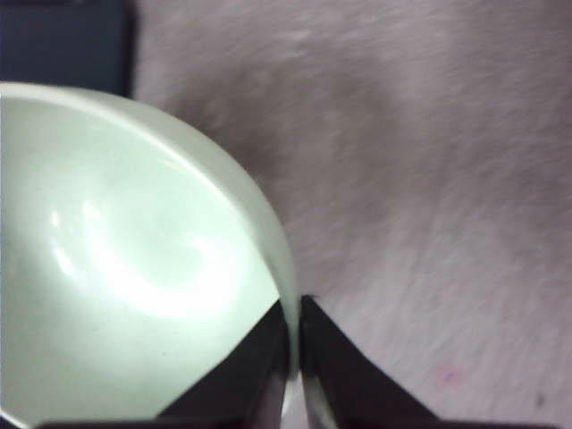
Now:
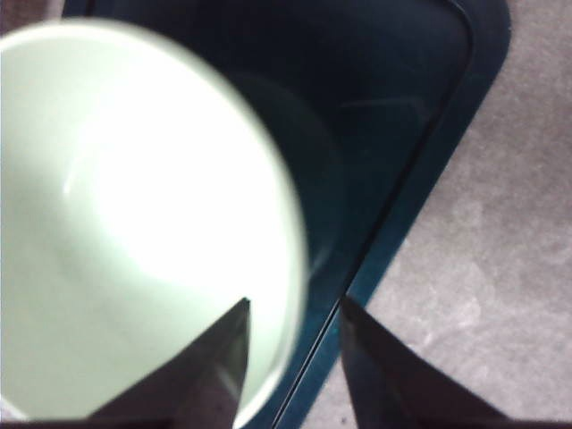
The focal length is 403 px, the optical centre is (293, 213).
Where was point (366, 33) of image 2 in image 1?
[64, 35]
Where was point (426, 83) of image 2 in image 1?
[102, 47]
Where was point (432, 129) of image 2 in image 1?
[114, 72]
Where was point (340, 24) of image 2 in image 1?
[50, 36]
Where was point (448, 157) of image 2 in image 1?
[130, 85]
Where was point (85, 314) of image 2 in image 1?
out of view
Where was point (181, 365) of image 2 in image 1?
on the gripper
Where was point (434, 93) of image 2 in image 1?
[108, 51]
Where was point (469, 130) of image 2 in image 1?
[139, 66]
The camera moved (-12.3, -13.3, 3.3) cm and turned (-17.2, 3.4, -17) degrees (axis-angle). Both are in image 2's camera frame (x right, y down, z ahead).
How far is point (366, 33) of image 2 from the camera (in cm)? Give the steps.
Match in image 1: (64, 35)
Lens distortion: small
With the camera's turn undone = (64, 35) rotated by (17.2, -3.4, 17) degrees = (71, -237)
Parallax in x = 71 - 366 = -295 px
Pixels from centre = 71 - 293 = -222 px
Depth = (focal length * move right - pixels from centre * move ahead) / parallax = (403 * (-12.3) - (-222) * 3.3) / (-295) = (-4956.9 - (-732.6)) / (-295) = -4224.3 / (-295) = 14.3 cm
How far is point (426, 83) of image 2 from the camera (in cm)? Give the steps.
Match in image 1: (102, 47)
Lens distortion: small
With the camera's turn undone = (102, 47) rotated by (17.2, -3.4, 17) degrees = (117, -199)
Parallax in x = 117 - 426 = -309 px
Pixels from centre = 117 - 293 = -176 px
Depth = (focal length * move right - pixels from centre * move ahead) / parallax = (403 * (-12.3) - (-176) * 3.3) / (-309) = (-4956.9 - (-580.8)) / (-309) = -4376.1 / (-309) = 14.2 cm
